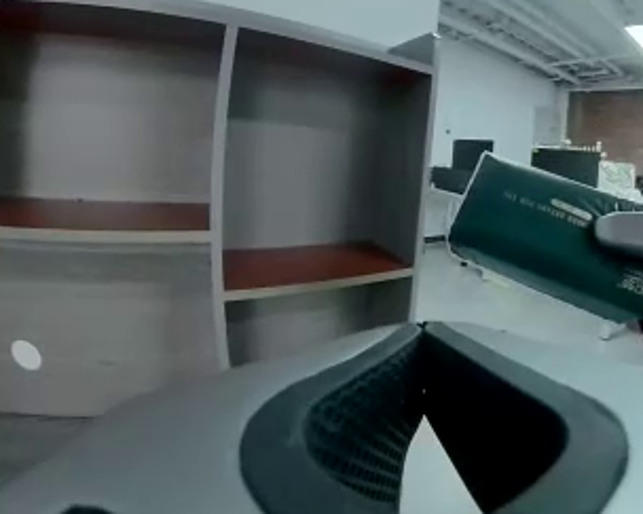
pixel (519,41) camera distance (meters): 2.91
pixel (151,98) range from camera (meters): 0.38
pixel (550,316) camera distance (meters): 2.07
